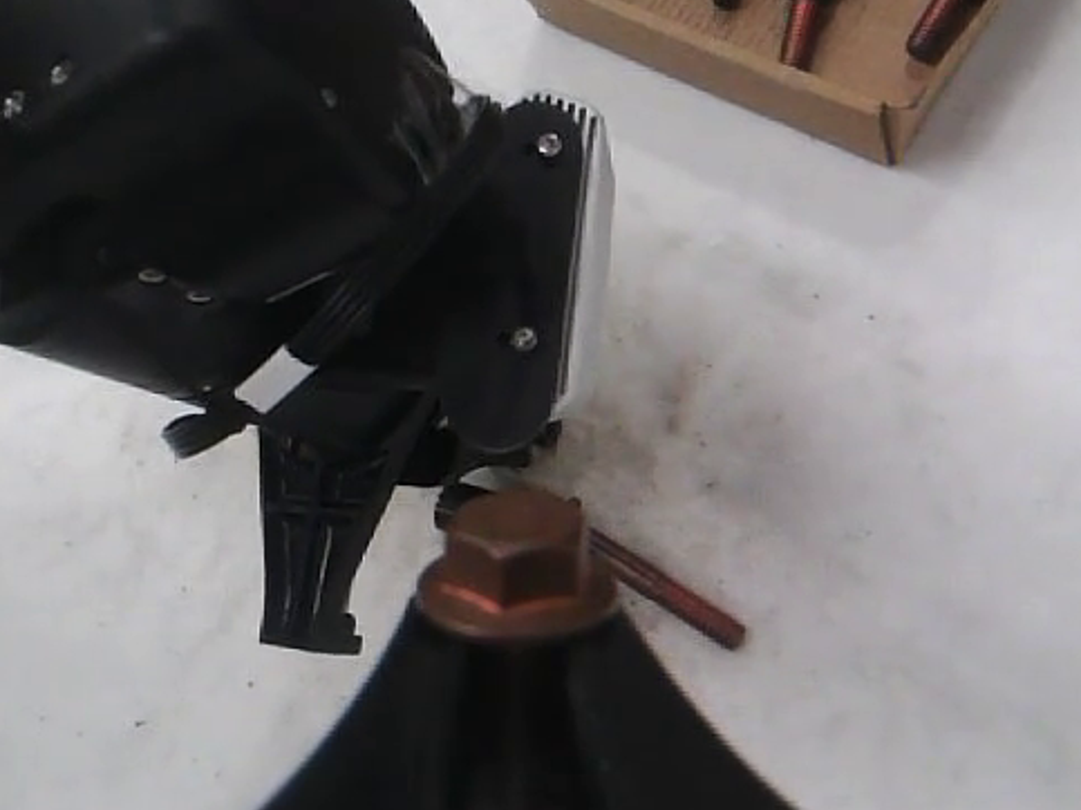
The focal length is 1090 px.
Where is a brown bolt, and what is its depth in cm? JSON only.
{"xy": [518, 578], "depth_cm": 9.9}
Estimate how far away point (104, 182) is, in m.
0.174
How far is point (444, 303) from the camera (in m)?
0.243
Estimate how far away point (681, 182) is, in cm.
38.7
